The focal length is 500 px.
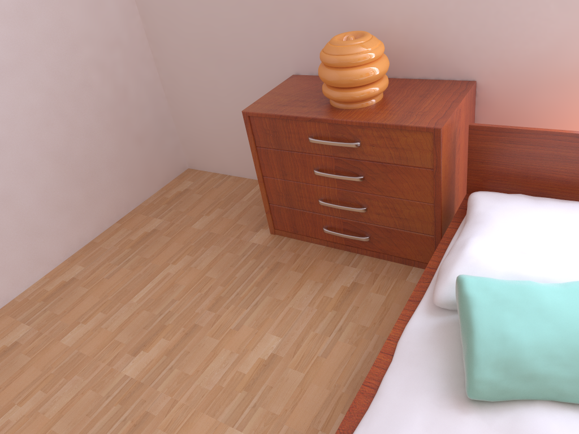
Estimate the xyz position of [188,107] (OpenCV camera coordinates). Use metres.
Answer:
(-0.56, -0.61, 2.79)

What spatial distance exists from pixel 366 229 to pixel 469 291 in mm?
820

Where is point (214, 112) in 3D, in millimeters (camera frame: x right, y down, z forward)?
(-404, -563, 2704)

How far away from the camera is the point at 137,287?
7.21 ft

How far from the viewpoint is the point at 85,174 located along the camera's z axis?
2489 mm

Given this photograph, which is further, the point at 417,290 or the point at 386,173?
the point at 386,173

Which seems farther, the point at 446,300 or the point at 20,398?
the point at 20,398

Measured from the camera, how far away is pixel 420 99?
1.83m

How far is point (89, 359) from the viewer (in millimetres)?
1892

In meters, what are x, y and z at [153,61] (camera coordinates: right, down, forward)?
(-0.74, -0.85, 2.72)

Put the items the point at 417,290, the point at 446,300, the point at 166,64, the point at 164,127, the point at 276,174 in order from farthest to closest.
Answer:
1. the point at 164,127
2. the point at 166,64
3. the point at 276,174
4. the point at 417,290
5. the point at 446,300

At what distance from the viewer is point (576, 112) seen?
1.76m

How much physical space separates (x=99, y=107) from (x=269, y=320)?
4.61 ft

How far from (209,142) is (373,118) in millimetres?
1336

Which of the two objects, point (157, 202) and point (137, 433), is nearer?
point (137, 433)

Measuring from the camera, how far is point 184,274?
2.22 m

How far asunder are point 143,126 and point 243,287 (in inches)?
47.1

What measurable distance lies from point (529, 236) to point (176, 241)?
5.24 ft

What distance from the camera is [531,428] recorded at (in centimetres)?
105

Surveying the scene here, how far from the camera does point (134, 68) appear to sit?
263 centimetres

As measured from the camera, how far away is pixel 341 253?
216 centimetres

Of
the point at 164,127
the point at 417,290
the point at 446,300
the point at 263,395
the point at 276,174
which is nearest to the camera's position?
the point at 446,300

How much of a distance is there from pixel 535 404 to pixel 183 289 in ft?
4.74
